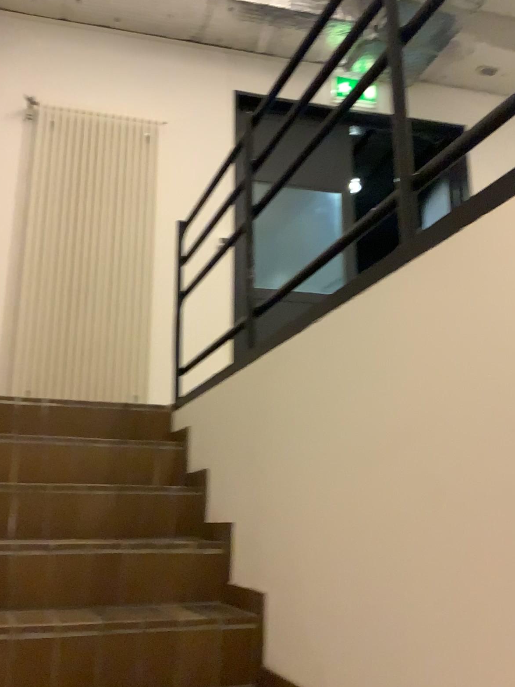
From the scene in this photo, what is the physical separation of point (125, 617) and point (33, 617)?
0.75ft

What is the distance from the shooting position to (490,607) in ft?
3.54

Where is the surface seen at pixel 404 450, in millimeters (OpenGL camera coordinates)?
(281, -204, -1341)

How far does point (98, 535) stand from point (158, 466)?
1.39ft

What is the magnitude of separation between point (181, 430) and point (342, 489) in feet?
4.78

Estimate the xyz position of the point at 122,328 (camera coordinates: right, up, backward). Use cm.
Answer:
(-82, 9, -424)

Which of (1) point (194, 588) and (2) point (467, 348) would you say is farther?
(1) point (194, 588)

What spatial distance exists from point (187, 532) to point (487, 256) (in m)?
1.58

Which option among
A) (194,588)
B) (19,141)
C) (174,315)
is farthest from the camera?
(19,141)

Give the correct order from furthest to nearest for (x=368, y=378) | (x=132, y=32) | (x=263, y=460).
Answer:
(x=132, y=32) > (x=263, y=460) > (x=368, y=378)

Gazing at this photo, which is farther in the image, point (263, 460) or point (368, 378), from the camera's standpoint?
point (263, 460)

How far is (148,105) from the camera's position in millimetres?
4726

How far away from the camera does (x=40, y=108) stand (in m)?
4.50

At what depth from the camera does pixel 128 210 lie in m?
4.48

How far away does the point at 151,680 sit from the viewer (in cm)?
182

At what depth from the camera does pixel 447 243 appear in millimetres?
1276

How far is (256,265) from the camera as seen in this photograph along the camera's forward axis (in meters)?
4.56

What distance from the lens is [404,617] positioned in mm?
1270

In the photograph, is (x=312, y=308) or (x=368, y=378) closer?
(x=368, y=378)

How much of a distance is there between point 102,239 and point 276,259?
113 centimetres

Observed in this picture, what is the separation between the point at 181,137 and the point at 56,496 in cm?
306

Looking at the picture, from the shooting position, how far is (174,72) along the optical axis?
4.89 meters

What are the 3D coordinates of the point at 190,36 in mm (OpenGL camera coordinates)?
(-471, 2181, -4968)
